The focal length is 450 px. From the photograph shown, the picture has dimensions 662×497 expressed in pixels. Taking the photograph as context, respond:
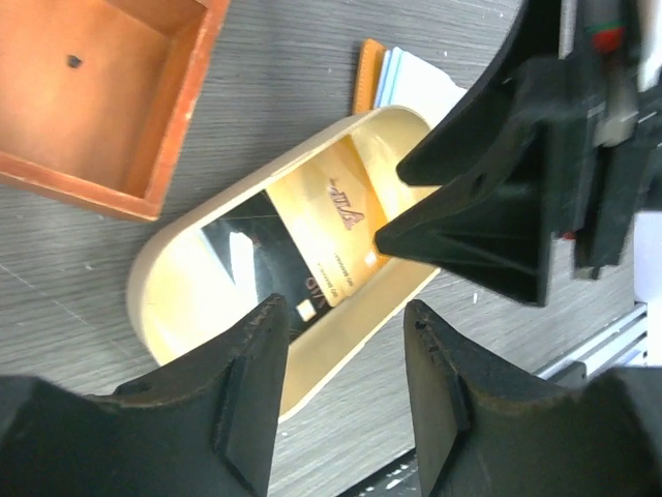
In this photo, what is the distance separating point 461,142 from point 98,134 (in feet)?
0.534

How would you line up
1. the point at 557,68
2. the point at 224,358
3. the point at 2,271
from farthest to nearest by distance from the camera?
the point at 2,271 > the point at 557,68 > the point at 224,358

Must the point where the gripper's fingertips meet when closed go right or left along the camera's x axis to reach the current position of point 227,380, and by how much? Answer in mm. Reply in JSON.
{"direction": "left", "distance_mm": 23}

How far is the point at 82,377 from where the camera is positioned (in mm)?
200

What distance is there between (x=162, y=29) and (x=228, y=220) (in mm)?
91

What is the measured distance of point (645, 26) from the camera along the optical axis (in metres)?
0.111

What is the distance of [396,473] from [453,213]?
23.4 cm

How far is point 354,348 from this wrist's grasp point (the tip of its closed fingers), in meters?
0.093

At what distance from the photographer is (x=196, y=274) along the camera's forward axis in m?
0.221

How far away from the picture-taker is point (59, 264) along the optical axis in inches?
7.59

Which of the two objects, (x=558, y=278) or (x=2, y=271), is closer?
(x=2, y=271)

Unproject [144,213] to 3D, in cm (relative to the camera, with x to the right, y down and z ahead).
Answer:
(-6.8, -1.3, 16.6)

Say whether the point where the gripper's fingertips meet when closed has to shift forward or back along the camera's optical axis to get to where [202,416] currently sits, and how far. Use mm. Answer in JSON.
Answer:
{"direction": "back", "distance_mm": 84}

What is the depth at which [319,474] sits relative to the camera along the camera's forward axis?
28.1cm

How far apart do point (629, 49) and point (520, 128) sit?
0.033 m

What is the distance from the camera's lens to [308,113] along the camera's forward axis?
0.263 m

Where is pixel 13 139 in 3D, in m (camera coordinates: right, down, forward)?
(-0.123, -0.043, 0.179)

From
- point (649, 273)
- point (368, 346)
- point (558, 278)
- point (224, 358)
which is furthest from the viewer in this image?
point (649, 273)

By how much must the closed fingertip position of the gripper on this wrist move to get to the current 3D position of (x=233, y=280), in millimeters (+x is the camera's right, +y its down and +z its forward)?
(-55, -3, 84)

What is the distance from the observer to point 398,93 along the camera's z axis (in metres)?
0.290

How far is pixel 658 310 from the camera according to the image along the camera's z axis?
596 mm

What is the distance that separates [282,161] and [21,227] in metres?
0.113

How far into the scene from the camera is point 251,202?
0.234 meters

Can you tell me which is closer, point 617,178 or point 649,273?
point 617,178

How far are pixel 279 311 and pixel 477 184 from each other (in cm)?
8.5

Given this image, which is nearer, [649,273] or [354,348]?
[354,348]

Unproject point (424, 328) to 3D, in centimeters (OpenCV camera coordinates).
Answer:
(2.3, 2.0, 11.0)
